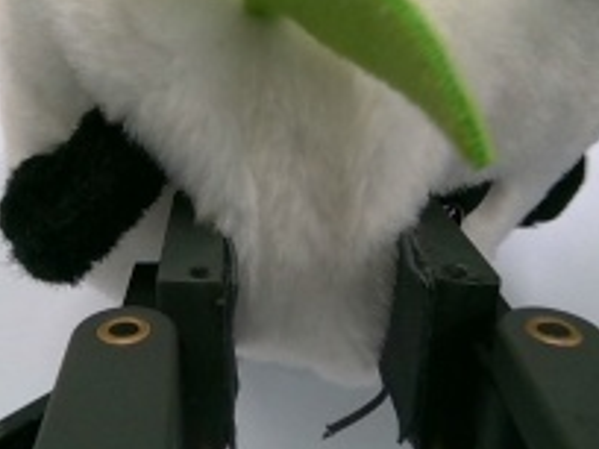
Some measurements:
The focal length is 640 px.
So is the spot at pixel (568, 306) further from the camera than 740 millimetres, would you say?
No.
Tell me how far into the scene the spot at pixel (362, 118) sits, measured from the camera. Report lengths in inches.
3.5 inches.
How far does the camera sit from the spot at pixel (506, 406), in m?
0.075 metres.
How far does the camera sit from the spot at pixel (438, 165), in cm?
9.2 centimetres.
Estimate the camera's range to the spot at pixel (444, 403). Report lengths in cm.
8.4 centimetres.
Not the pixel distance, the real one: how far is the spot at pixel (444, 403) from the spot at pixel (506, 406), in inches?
0.4 inches.
